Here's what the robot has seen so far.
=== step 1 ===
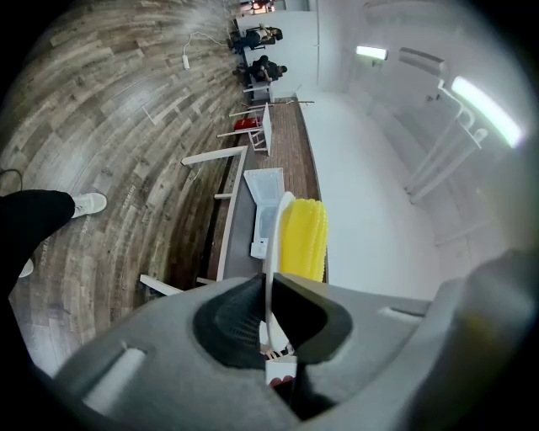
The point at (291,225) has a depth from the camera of thirteen centimetres.
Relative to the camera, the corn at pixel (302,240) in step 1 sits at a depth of thirteen centimetres.
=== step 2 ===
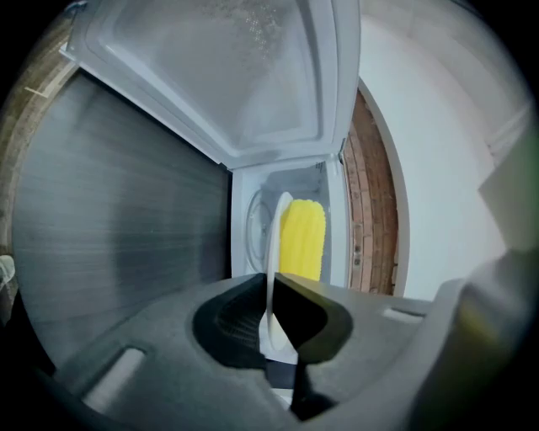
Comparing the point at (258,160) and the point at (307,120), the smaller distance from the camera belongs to the point at (307,120).
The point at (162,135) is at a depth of thirteen centimetres.
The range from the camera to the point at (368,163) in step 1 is one hundred fifty-three centimetres.
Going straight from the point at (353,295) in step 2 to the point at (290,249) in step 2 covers seven centimetres.
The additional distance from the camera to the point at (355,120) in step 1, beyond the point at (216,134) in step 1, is thirty-four centimetres.
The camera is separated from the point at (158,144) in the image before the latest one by seventy-nine centimetres.
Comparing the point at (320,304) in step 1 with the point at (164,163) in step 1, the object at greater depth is the point at (164,163) in step 1.
